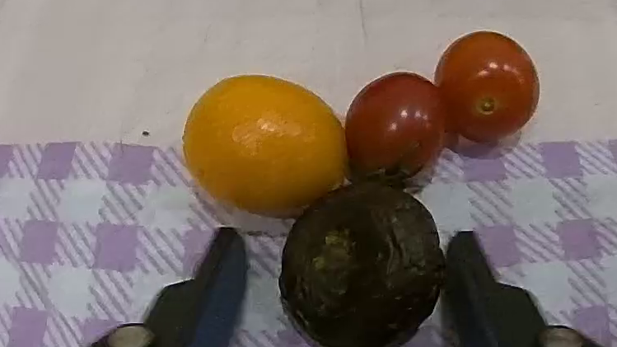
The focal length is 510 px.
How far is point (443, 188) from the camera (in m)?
0.136
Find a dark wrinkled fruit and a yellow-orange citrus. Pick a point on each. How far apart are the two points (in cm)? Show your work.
Dark wrinkled fruit: pixel (360, 281), depth: about 9.8 cm
Yellow-orange citrus: pixel (265, 145), depth: about 11.1 cm
Gap in the image plane: about 3.4 cm
Depth gap = 11.1 - 9.8 = 1.3 cm
Total distance = sqrt(gap in the image plane^2 + depth gap^2) = sqrt(3.4^2 + 1.3^2) = 3.6 cm
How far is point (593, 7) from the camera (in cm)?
18.2
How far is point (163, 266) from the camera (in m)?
0.121
